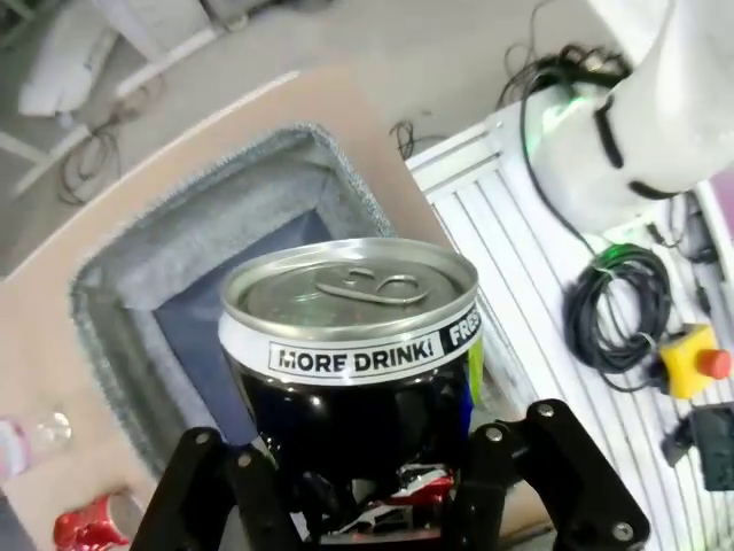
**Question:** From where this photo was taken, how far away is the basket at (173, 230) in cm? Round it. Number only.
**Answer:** 29

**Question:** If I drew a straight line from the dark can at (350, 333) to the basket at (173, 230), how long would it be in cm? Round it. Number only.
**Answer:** 26

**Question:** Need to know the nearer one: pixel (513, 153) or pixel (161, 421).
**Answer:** pixel (161, 421)

